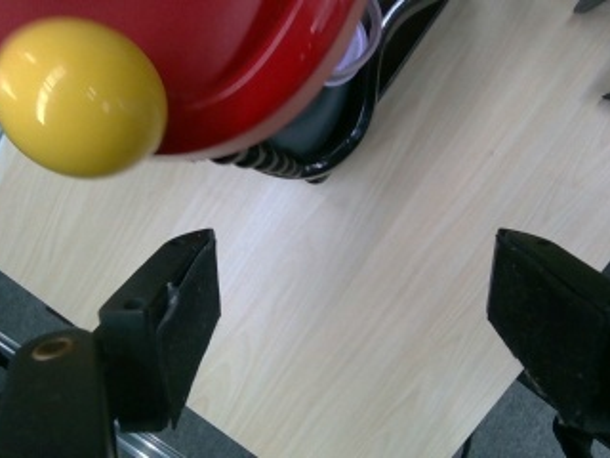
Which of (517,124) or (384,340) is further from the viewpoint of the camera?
(384,340)

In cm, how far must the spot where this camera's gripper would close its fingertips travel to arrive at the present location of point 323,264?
31.4

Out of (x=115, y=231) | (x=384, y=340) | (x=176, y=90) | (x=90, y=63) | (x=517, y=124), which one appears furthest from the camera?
(x=115, y=231)

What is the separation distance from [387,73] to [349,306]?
0.762 ft

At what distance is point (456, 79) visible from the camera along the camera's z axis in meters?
0.389

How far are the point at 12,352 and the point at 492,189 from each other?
141.6cm

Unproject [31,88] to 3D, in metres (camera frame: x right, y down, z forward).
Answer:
(-0.049, -0.025, 0.075)

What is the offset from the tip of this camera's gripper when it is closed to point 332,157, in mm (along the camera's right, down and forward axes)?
(8, -60, 198)

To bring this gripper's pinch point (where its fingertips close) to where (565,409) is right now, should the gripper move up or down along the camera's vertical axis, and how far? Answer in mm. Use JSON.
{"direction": "down", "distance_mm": 26}

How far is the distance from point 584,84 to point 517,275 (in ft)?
1.257

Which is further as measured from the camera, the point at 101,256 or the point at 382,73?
the point at 101,256

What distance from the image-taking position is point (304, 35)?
0.097m

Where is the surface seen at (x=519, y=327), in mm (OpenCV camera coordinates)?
(46, 21, 87)

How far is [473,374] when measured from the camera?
1.357 feet

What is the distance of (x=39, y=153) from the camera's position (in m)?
0.080

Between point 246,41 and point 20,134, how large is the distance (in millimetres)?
58

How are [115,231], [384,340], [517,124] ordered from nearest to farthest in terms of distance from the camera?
1. [517,124]
2. [384,340]
3. [115,231]

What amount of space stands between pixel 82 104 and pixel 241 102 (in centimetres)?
3.8

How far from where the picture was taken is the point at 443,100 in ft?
1.288

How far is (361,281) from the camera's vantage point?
42.1cm

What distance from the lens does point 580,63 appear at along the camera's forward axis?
0.371 metres

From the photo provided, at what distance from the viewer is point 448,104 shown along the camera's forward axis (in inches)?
15.44

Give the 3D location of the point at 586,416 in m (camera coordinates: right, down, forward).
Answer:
(0.047, 0.032, 0.068)

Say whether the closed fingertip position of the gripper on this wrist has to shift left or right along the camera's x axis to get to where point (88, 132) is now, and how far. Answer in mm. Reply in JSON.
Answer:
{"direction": "left", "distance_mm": 53}

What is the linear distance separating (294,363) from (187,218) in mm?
191

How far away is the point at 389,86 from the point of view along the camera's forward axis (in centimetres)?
39.7

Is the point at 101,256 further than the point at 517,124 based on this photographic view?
Yes
